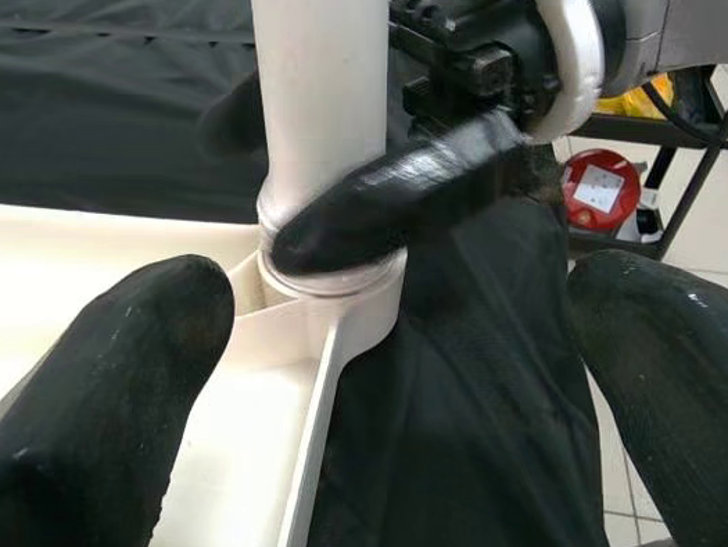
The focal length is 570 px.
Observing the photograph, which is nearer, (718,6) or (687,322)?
(687,322)

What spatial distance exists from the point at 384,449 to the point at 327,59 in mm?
130

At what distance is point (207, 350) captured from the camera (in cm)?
8.9

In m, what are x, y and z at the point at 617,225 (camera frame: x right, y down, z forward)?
(0.476, -0.091, 1.072)

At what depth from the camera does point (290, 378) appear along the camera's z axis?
0.658 feet

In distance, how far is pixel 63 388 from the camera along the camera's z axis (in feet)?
0.199

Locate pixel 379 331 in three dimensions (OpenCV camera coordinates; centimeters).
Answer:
(0.5, 2.1, 20.7)

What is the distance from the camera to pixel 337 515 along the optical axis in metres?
0.182

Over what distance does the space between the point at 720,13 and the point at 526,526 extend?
0.178 m

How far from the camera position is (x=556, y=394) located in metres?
0.211

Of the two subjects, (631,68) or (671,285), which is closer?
(671,285)

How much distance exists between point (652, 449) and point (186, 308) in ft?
0.222

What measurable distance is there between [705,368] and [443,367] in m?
0.155

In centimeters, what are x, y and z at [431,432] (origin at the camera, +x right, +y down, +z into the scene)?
(2.4, 5.6, 20.3)

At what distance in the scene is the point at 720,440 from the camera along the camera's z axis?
0.218 feet

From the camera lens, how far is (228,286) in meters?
0.103

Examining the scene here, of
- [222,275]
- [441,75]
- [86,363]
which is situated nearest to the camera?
[86,363]

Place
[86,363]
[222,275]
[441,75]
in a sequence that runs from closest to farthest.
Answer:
[86,363] < [222,275] < [441,75]

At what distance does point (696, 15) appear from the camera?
0.184 m

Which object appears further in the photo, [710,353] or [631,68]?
[631,68]

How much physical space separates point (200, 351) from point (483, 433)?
14.0cm

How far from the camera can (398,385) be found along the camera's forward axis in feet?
0.707

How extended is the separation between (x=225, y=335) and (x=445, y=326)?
0.482 feet
